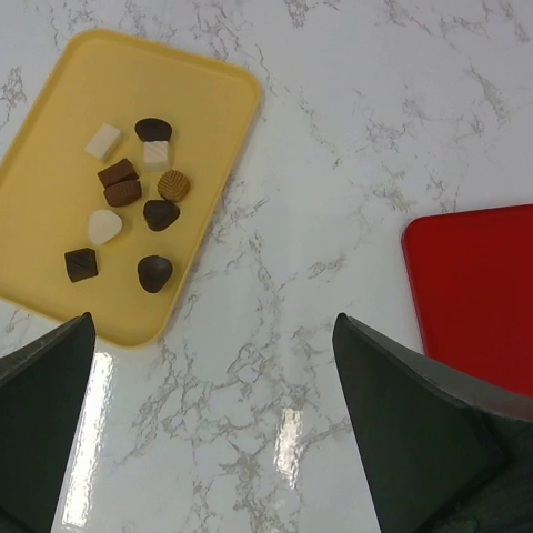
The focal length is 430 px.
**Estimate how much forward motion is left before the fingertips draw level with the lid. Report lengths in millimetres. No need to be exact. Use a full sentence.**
In the gripper's forward direction, the gap from the tips to the lid measures 149 millimetres.

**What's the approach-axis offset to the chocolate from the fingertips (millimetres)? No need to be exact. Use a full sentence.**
The forward offset of the chocolate from the gripper's fingertips along the gripper's pointing direction is 241 millimetres.

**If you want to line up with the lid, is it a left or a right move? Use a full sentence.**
To bring the tool in line with the lid, nudge it right.

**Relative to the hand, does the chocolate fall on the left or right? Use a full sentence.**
Relative to the gripper, the chocolate is on the left.

